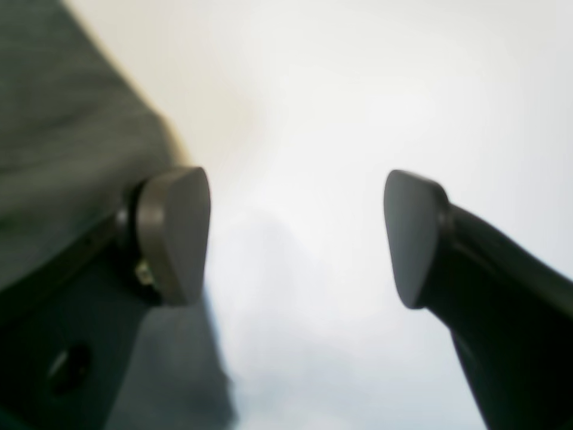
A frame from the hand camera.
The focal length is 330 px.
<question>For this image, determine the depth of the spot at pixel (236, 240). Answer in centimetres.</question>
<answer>19.0</answer>
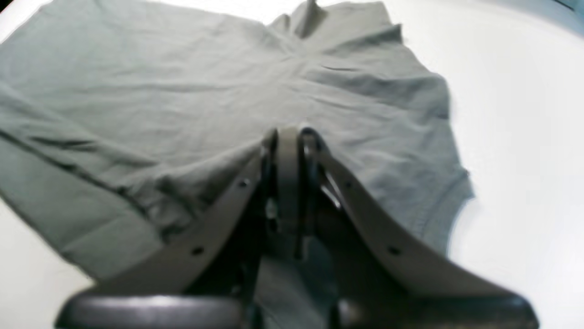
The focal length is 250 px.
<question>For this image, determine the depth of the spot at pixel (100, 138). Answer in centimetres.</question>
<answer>26.0</answer>
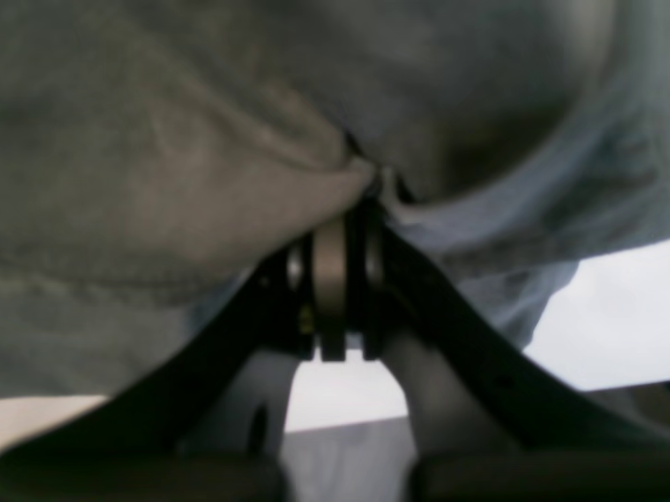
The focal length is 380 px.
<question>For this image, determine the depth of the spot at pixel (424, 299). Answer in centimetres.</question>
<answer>7.8</answer>
